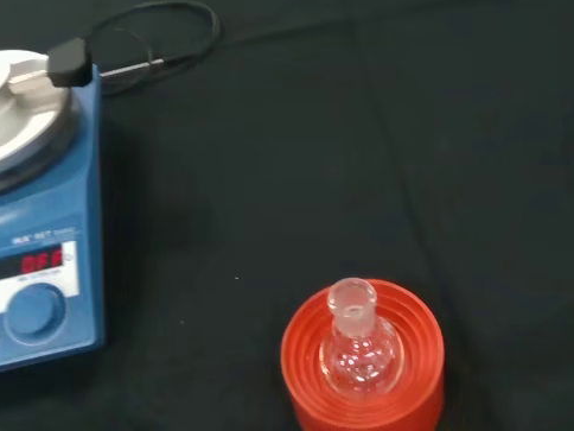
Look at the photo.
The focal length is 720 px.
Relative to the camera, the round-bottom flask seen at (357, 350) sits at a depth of 41 centimeters.
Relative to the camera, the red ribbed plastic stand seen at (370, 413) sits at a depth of 40 centimeters.
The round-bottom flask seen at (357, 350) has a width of 4 centimeters.
